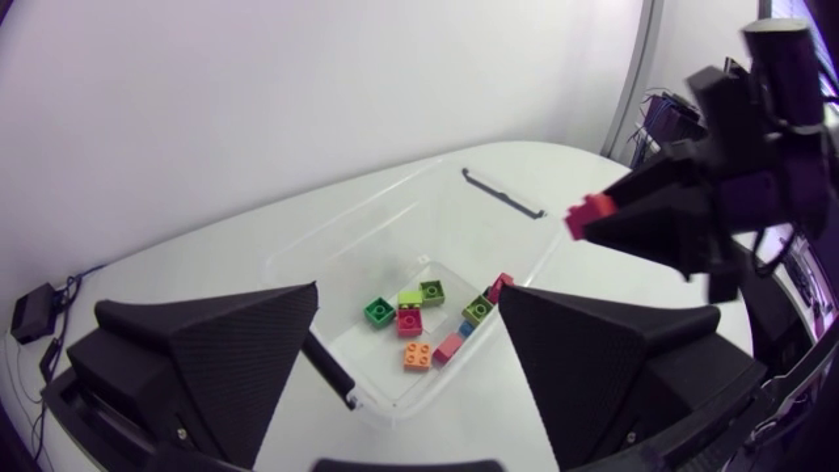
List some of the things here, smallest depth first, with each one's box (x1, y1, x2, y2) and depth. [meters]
- pink toy brick: [565, 194, 616, 240], 0.169 m
- pink toy brick: [433, 333, 463, 363], 0.339 m
- orange toy brick: [404, 342, 431, 371], 0.341 m
- green toy brick: [461, 295, 493, 326], 0.358 m
- lime green toy brick: [397, 291, 423, 308], 0.391 m
- green toy brick: [364, 298, 396, 328], 0.394 m
- lime green toy brick: [420, 281, 446, 307], 0.414 m
- clear plastic bin: [263, 161, 561, 421], 0.428 m

